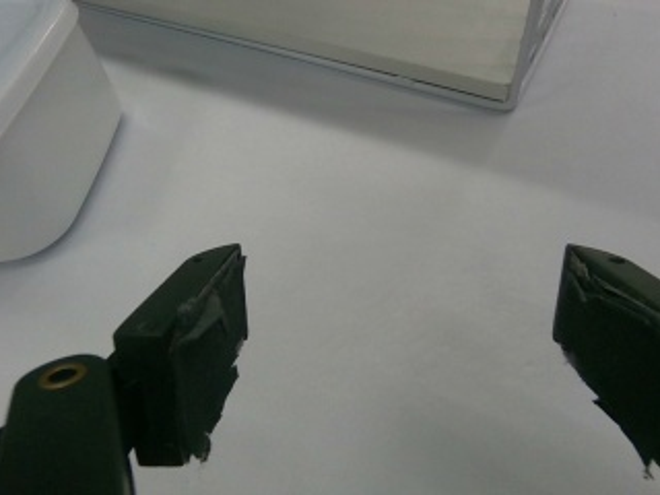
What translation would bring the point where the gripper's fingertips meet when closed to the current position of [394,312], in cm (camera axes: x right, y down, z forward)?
(0.8, 1.9, 6.1)

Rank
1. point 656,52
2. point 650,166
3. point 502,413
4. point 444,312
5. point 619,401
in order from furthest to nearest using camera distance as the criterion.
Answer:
point 656,52 → point 650,166 → point 444,312 → point 502,413 → point 619,401

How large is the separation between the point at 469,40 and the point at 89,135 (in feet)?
0.664

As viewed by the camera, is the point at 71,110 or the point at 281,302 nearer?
the point at 281,302

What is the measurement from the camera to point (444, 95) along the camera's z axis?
235 mm

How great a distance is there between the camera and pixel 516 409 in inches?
5.79

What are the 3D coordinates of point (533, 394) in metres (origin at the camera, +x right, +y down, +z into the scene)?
(0.070, 0.051, 0.149)

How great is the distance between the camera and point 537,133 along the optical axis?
21.5 cm

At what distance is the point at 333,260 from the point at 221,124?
0.110 meters

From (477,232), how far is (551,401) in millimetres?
73

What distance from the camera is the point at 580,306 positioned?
8.5 centimetres

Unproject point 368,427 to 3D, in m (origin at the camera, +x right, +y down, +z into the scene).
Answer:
(0.013, 0.061, 0.150)

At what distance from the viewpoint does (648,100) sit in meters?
0.218

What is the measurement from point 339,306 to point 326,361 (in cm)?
2.3

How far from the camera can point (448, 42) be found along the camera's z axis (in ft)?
0.791

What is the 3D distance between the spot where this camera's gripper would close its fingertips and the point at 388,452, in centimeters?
7.0

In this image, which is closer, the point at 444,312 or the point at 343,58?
the point at 444,312

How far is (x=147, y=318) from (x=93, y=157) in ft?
0.613

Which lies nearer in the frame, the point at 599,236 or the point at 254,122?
the point at 599,236

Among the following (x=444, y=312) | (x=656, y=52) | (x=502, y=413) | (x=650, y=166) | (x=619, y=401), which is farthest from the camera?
(x=656, y=52)

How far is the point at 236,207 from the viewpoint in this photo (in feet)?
0.696

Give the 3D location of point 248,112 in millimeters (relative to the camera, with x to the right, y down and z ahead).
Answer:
(-44, -74, 250)

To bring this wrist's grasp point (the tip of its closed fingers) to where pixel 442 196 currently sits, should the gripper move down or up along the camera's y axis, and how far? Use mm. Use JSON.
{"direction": "up", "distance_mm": 29}

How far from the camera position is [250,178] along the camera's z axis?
0.221 metres

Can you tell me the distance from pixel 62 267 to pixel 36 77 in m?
0.079

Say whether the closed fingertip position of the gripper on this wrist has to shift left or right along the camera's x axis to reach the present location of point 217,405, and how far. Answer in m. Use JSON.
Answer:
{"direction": "left", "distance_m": 0.037}

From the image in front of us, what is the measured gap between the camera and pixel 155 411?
69mm
